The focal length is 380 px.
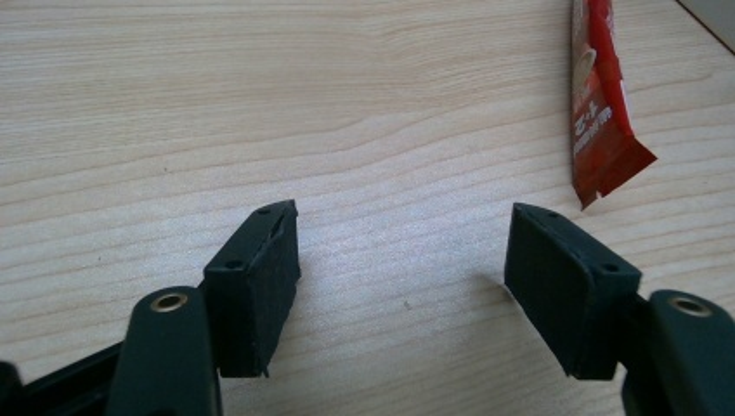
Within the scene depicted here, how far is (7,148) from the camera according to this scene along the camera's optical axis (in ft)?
0.42

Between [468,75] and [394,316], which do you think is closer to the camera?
[394,316]

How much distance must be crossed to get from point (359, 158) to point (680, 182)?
0.12 m

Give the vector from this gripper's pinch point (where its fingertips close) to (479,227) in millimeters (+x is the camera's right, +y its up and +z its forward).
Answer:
(26, 1, 7)

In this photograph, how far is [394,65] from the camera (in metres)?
0.16

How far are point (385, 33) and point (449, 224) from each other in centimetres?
9.7

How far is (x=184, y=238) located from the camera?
0.372 feet

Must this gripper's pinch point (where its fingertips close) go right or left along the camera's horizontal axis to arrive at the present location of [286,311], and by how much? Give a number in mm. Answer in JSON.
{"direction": "left", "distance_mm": 30}

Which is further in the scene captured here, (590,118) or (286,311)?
(590,118)

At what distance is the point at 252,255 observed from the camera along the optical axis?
0.07 m

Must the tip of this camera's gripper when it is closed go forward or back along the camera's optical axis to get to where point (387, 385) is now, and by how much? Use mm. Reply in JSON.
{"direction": "back", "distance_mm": 18}

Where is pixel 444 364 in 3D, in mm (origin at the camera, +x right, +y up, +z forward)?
(20, -41, 99)

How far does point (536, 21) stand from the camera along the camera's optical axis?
7.06 inches

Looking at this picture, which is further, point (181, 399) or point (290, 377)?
point (290, 377)

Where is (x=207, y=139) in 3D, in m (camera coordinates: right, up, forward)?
(-0.057, 0.024, 0.133)

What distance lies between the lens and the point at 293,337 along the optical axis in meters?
0.10

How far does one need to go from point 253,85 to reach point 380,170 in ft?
0.21

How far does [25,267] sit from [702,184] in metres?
0.22

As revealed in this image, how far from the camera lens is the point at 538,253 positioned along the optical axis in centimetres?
7.8

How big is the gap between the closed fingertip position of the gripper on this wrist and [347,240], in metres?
0.02

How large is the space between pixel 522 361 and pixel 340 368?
0.159 feet

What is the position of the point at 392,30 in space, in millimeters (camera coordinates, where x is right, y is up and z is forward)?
(11, 80, 169)

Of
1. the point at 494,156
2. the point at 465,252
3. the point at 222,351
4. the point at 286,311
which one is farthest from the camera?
the point at 494,156

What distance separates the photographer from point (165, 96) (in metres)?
0.14

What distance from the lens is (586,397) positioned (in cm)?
9.6

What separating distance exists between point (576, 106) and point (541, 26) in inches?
2.41

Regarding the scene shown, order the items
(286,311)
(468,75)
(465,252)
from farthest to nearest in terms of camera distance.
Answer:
(468,75), (465,252), (286,311)
